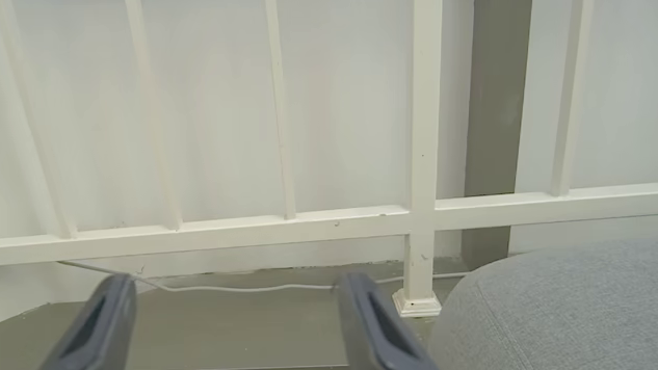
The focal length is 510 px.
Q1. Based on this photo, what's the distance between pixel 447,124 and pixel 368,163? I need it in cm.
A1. 16.0 cm

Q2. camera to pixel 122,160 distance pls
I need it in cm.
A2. 99.4 cm

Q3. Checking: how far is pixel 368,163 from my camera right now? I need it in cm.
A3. 103.8 cm

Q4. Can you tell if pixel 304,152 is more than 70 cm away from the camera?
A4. yes

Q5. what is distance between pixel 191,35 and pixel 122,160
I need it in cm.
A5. 28.2 cm

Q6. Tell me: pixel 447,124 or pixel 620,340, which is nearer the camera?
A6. pixel 620,340

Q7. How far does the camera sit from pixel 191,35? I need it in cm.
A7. 92.8 cm

